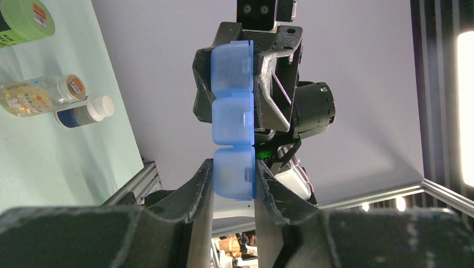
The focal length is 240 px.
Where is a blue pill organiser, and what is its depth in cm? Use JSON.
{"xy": [232, 55], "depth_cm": 12.3}
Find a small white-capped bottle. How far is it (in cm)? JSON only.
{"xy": [96, 108], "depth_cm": 42.8}
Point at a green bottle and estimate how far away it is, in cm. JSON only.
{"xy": [27, 22], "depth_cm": 28.0}
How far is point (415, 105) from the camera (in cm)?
81.3
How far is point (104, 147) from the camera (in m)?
0.554
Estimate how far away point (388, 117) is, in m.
0.817
